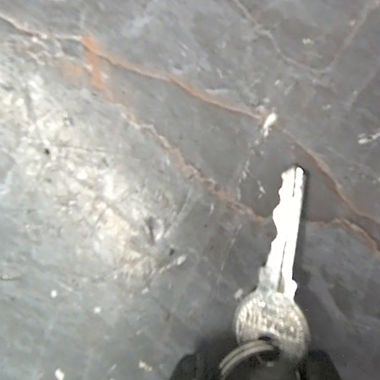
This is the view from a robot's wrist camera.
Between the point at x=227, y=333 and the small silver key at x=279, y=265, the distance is 2 centimeters.
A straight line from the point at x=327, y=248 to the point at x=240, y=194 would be 2 centimeters long.
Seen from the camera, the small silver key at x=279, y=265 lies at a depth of 10 centimeters.
